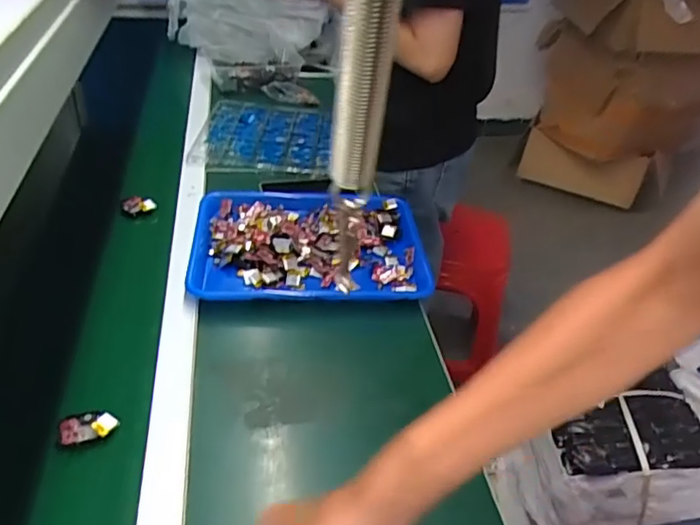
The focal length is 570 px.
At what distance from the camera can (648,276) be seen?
0.366m

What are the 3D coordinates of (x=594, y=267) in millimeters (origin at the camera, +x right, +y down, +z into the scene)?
(1001, 19, 2336)

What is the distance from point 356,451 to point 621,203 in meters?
2.158

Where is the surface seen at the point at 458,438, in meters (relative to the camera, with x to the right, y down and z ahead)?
(0.071, 0.116, 0.376)

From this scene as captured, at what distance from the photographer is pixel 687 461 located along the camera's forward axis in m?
0.904

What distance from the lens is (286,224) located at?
2.832ft

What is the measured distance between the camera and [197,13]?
1368 mm

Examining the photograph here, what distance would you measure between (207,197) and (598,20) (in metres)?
1.478

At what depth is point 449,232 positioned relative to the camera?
1426 millimetres

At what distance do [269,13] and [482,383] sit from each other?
1.225 metres

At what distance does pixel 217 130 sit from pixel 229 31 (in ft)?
1.270

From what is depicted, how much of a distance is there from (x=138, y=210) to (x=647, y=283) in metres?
0.742

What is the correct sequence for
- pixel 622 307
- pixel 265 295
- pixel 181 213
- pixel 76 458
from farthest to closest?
pixel 181 213, pixel 265 295, pixel 76 458, pixel 622 307

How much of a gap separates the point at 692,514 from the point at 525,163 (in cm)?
168.0

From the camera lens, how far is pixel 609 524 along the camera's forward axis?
3.093 feet

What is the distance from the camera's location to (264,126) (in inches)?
45.21

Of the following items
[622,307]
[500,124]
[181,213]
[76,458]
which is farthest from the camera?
[500,124]

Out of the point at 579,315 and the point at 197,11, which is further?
the point at 197,11

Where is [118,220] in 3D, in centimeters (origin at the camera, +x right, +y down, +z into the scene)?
(-35.5, -6.5, 87.5)

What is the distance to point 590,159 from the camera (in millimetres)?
2277

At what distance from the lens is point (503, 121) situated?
2636 millimetres

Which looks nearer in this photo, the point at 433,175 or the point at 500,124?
the point at 433,175
